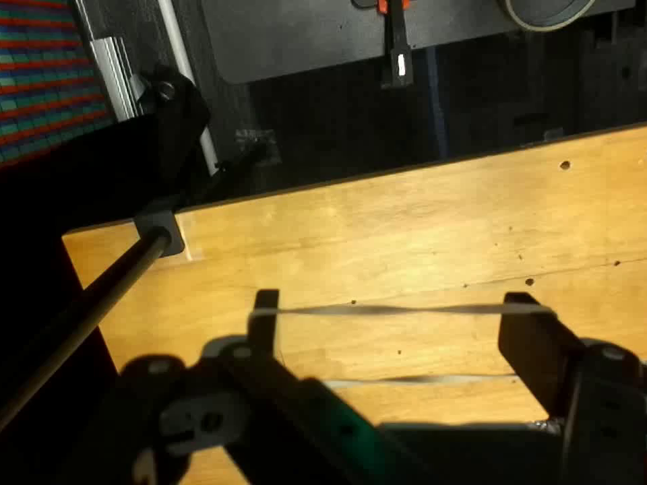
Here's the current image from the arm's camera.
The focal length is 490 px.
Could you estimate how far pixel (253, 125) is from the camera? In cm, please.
Around 153.2 centimetres.

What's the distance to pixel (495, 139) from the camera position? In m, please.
Roughly 1.514 metres from the viewpoint.

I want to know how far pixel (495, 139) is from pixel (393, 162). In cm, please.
approx 30.6 centimetres

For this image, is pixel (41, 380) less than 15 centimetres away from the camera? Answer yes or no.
No

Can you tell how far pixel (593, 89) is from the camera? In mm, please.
I'd say 1451 millimetres.

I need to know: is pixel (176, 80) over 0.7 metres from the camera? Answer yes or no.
Yes

